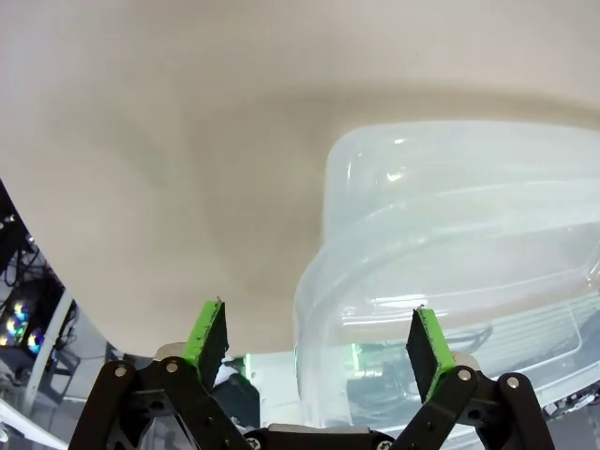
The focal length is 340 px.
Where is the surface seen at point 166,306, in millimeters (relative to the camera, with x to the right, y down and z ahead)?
(-102, 58, 241)

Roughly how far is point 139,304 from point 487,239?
0.859ft

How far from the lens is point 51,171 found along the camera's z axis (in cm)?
16.2

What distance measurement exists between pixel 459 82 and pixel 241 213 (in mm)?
137

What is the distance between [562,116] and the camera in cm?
15.3

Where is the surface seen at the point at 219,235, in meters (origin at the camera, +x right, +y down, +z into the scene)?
(-0.048, 0.004, 0.200)

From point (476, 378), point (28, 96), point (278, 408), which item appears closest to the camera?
point (476, 378)

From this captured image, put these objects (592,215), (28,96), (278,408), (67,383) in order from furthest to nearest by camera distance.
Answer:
1. (67,383)
2. (278,408)
3. (592,215)
4. (28,96)

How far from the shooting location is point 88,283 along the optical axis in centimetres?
22.3

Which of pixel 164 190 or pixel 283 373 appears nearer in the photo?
pixel 164 190

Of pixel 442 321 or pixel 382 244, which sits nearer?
pixel 382 244

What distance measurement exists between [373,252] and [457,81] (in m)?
0.115

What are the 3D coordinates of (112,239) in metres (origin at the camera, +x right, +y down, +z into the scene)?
(-0.122, 0.006, 0.197)

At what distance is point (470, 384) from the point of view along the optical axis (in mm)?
88

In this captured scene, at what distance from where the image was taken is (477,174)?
17.9cm

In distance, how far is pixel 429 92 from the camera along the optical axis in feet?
0.487

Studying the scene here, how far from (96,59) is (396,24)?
140 millimetres

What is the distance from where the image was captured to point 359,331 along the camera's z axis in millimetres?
273

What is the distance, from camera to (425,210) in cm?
19.4

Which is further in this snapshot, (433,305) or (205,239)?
(433,305)

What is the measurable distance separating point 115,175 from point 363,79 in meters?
0.139

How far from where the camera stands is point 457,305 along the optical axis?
261 mm

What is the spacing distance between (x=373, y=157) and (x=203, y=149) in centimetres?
8.7
